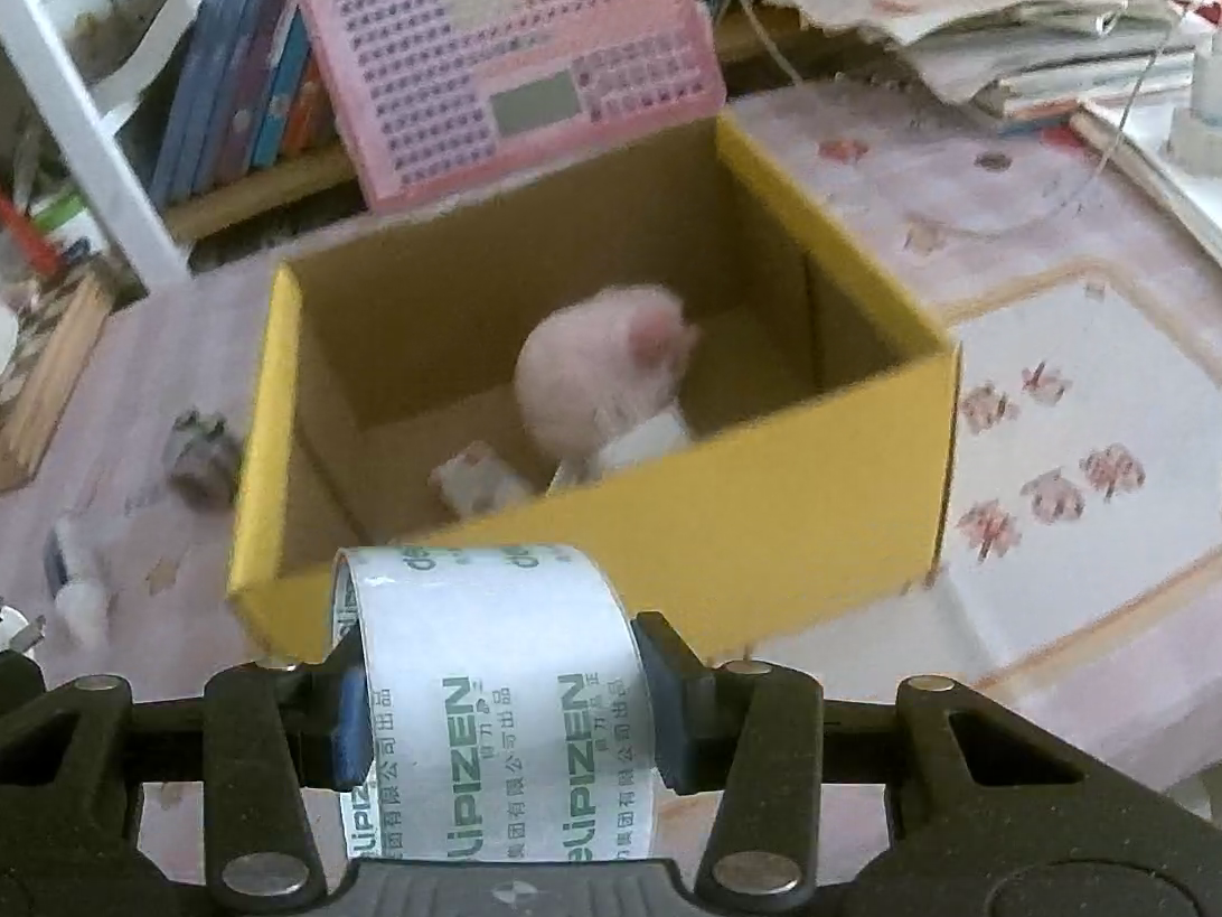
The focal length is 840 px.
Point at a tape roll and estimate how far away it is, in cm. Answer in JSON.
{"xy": [509, 694], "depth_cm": 11.1}
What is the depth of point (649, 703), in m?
0.112
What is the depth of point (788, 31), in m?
0.641
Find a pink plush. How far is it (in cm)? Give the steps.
Location: (602, 366)
Opposite edges: (523, 415), (683, 314)
Size in the image = sqrt((683 - 523)^2 + (415 - 314)^2) = 189 px
Real size ≈ 8.3 cm
Distance from the camera = focal length * real size / size in the image = 840 * 8.3 / 189 = 36.9 cm
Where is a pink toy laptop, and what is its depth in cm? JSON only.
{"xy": [546, 33], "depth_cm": 63.5}
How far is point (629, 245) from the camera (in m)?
0.424
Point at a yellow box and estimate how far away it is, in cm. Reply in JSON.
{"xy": [807, 502], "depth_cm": 25.7}
